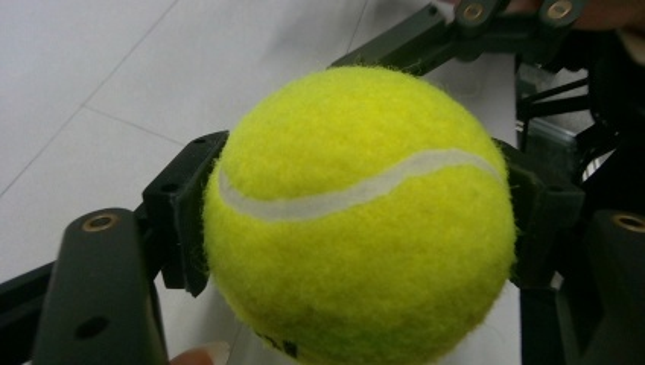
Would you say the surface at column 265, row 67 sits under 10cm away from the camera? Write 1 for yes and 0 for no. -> 0
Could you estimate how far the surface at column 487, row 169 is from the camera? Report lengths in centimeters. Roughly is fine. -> 6
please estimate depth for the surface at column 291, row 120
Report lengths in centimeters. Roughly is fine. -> 6
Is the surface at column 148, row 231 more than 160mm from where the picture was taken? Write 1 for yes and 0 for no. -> 0
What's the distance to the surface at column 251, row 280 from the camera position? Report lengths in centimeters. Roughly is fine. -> 6
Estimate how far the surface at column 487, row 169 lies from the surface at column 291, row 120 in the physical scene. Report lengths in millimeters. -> 39
